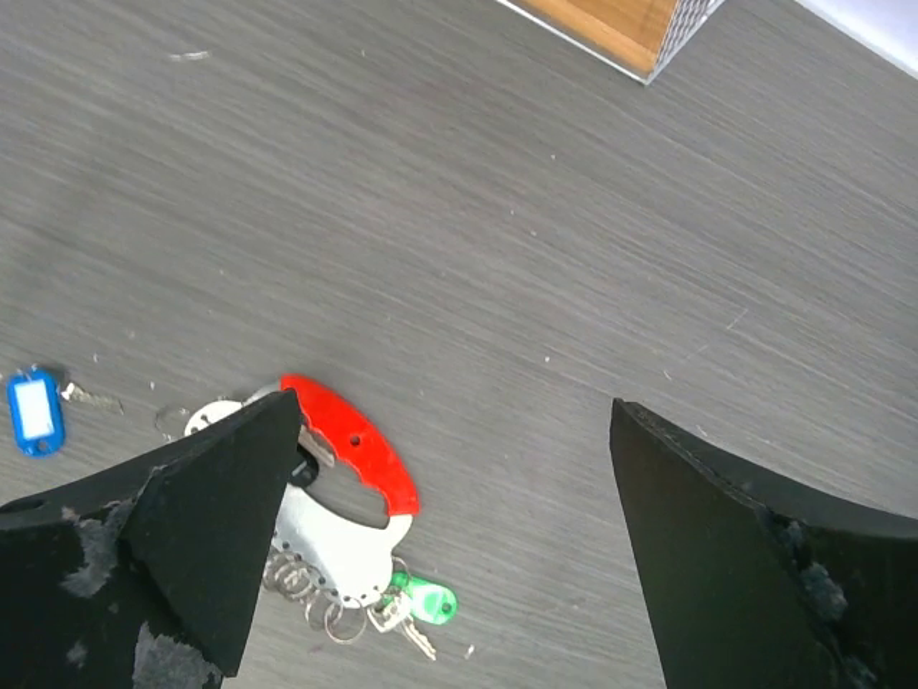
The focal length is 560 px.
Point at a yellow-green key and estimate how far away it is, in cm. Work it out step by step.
Position in the image: (432, 599)
Endpoints: (415, 619), (428, 581)
Size in pixels = sqrt((428 - 415)^2 + (619 - 581)^2) = 40 px
True size: about 2.3 cm
Depth = focal length * true size / size in pixels = 560 * 2.3 / 40 = 32.2 cm
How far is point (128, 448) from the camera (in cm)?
31.7
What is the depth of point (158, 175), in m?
0.34
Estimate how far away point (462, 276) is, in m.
0.39
